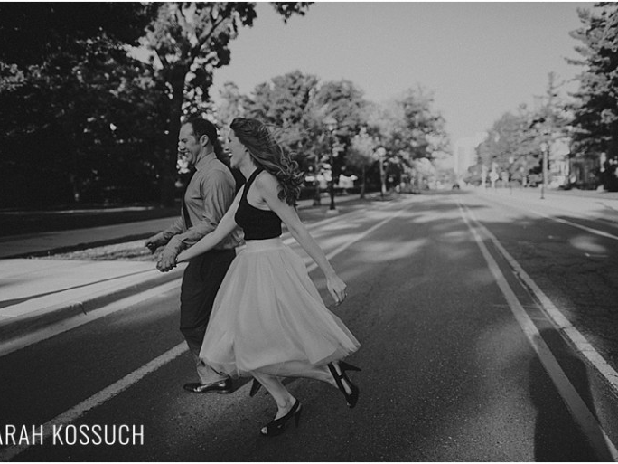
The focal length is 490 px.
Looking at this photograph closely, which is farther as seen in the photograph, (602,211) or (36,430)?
(602,211)

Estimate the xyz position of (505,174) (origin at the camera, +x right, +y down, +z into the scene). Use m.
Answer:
(24.15, -7.11, 60.51)

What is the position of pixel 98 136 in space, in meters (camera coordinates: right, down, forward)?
(-15.40, -7.03, 35.95)

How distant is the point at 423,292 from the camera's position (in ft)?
24.2

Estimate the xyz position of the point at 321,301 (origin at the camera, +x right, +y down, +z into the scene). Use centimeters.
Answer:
(8, 47, 335)

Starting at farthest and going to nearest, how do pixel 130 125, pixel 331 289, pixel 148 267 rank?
pixel 130 125
pixel 148 267
pixel 331 289

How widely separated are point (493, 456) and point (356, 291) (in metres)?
4.55

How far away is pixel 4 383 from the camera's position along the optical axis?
415 centimetres

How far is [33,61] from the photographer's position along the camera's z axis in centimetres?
1464

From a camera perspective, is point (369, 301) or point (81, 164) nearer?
point (369, 301)

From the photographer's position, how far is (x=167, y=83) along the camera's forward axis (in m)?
27.8

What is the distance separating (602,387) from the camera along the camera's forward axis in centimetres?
387

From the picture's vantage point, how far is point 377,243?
13159mm

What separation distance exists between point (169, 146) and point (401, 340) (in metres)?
23.9

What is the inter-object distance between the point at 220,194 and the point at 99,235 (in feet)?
41.7

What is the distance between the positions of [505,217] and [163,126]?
26.1m

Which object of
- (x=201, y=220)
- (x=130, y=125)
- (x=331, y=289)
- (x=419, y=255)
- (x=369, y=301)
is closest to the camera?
(x=331, y=289)

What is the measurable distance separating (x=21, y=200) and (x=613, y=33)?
150 feet

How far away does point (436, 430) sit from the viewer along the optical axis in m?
3.23

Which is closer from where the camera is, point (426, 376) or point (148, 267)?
point (426, 376)

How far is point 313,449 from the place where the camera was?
303 centimetres

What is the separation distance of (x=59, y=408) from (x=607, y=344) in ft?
16.4

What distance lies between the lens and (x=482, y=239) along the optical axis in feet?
45.5
